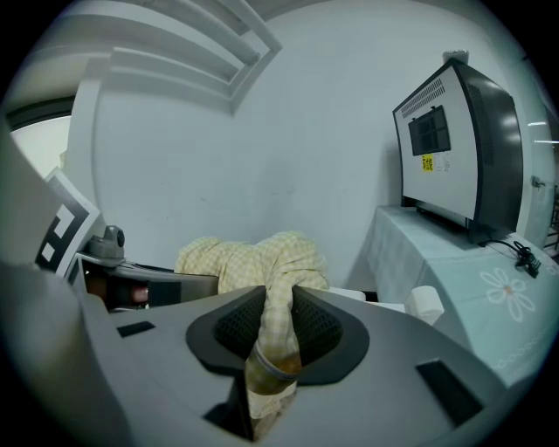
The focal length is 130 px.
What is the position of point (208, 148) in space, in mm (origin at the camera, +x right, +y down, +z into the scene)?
(-463, -486, 731)

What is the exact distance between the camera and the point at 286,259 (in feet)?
0.37

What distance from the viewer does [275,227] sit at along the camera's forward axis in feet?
3.29

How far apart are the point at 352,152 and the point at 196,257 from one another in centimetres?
82.0

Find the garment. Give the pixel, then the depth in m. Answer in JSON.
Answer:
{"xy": [271, 261], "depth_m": 0.114}

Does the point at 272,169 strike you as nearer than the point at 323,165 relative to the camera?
No

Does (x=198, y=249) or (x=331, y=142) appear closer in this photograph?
(x=198, y=249)

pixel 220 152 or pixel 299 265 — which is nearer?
pixel 299 265

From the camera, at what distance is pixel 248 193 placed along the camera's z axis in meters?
1.02

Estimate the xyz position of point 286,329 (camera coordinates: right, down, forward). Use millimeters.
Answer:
(5, 86, 90)

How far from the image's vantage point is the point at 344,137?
614 mm

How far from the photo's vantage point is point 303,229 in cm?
90.5

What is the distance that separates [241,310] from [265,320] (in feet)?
0.10

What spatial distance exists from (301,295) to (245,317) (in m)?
0.04

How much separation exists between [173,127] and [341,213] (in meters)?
1.10

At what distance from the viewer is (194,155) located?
654mm

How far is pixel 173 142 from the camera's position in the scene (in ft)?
1.76

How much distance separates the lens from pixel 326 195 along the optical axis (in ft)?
2.52
